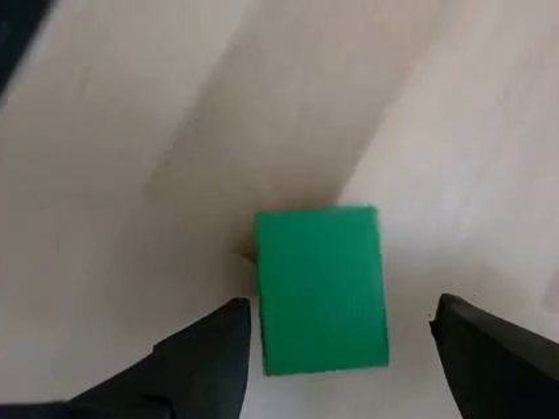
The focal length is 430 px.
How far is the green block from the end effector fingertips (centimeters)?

2.0 centimeters.

